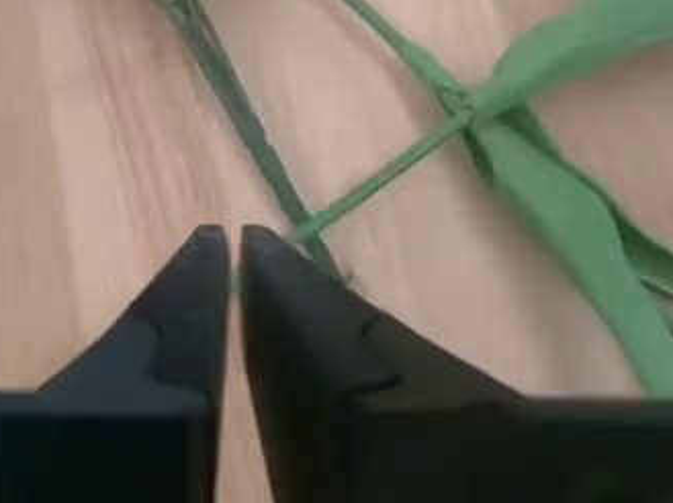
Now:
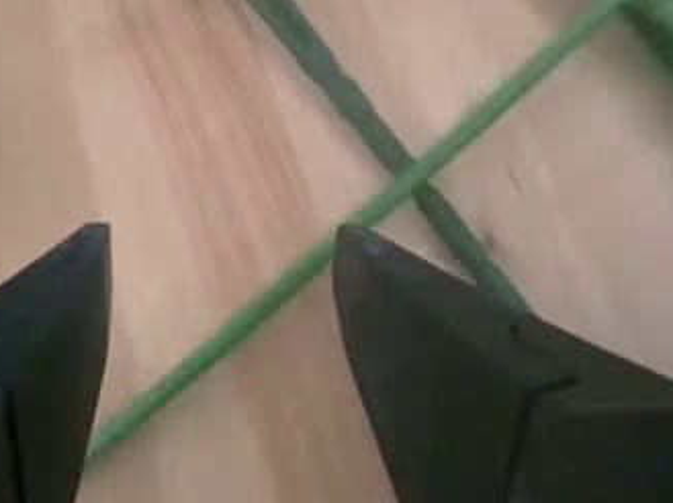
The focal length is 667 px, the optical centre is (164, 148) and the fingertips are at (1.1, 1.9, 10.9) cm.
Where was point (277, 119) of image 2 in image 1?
[214, 169]
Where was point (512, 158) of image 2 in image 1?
[375, 222]
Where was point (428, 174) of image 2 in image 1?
[318, 229]
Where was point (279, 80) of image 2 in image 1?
[219, 139]
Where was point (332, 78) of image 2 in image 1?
[259, 145]
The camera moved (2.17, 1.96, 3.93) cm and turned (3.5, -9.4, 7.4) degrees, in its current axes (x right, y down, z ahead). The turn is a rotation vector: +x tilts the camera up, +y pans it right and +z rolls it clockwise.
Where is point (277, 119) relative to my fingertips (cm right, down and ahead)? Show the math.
Match in image 1: (214, 169)
Lens distortion: small
Corrected for the turn = (214, 169) rotated by (-3.5, 9.4, -7.4) degrees = (332, 197)
Parallax in y = 197 - 119 = 78 px
Pixels from centre = 197 - 148 = 49 px
Depth = (focal length × move down - pixels from centre × move ahead) / parallax = (667 × 1.96 - 49 × 3.93) / 78 = (1307.32 - 192.57) / 78 = 1114.75 / 78 = 14.3 cm
Right of the camera = (x - centre x) × depth / focal length = (277 - 164) × 14.3 / 667 = 2.4 cm
Down from the camera = (y - centre y) × depth / focal length = (119 - 148) × 14.3 / 667 = -0.6 cm
Offset = (right, down, depth) - fingertips = (2.4, -0.6, 14.3) - (1.1, 1.9, 10.9) = (1.3, -2.5, 3.4) cm
Is that point where the fingertips would close? no
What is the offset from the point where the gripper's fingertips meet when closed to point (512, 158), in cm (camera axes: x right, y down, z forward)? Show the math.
Match in image 1: (375, 222)
Lens distortion: small
Corrected for the turn = (375, 222) rotated by (-3.5, 9.4, -7.4) degrees = (517, 233)
Parallax in y = 233 - 158 = 75 px
Pixels from centre = 233 - 148 = 85 px
Depth = (focal length × move down - pixels from centre × move ahead) / parallax = (667 × 1.96 - 85 × 3.93) / 75 = (1307.32 - 334.05) / 75 = 973.27 / 75 = 13.0 cm
Right of the camera = (x - centre x) × depth / focal length = (512 - 164) × 13.0 / 667 = 6.8 cm
Down from the camera = (y - centre y) × depth / focal length = (158 - 148) × 13.0 / 667 = 0.2 cm
Offset = (right, down, depth) - fingertips = (6.8, 0.2, 13.0) - (1.1, 1.9, 10.9) = (5.7, -1.7, 2.1) cm
Is that point where the fingertips would close? no
